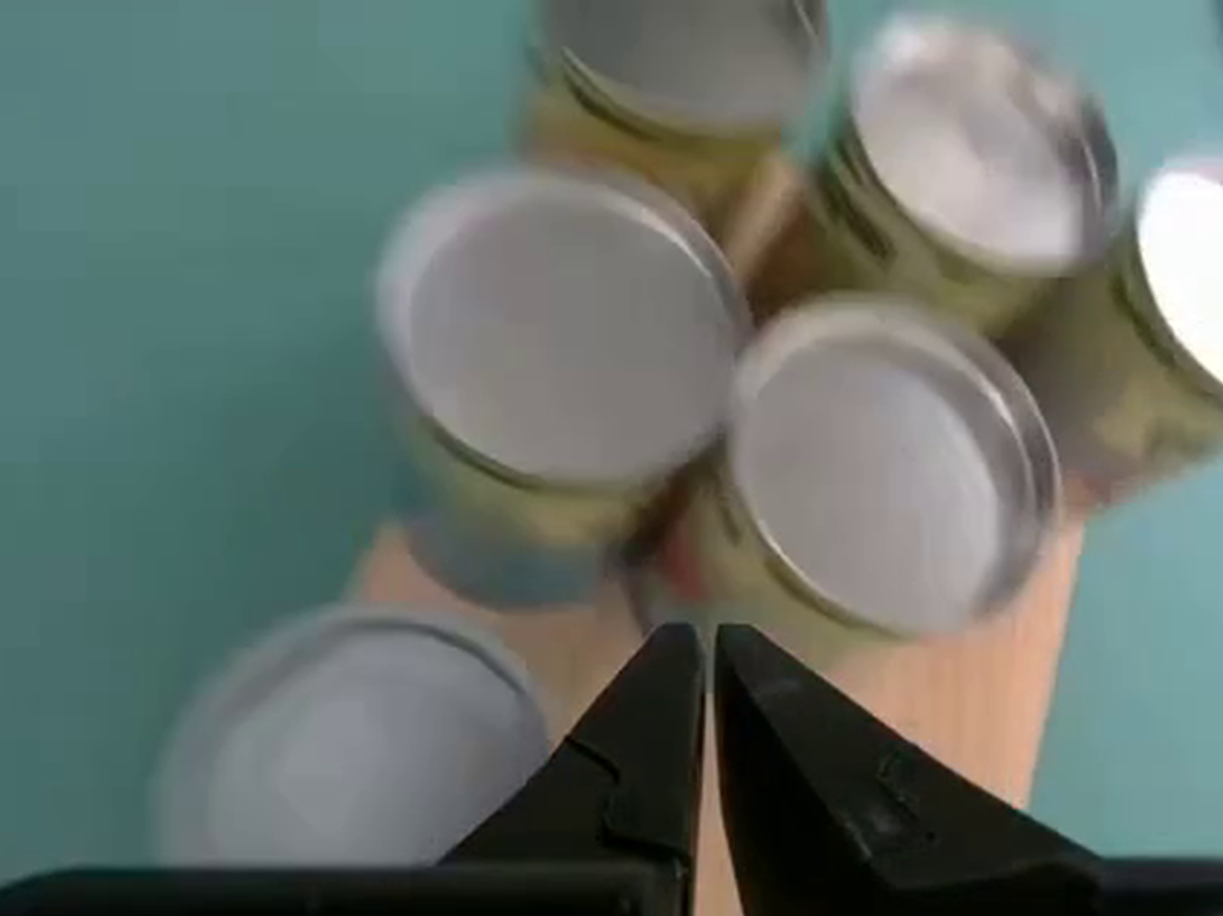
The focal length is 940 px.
Does the can at pixel <562, 304> surpass 40 millimeters in width?
yep

What's the depth to the silver-topped cylindrical tomato tin at pixel <868, 510>, in millimeters?
approximately 169 millimeters

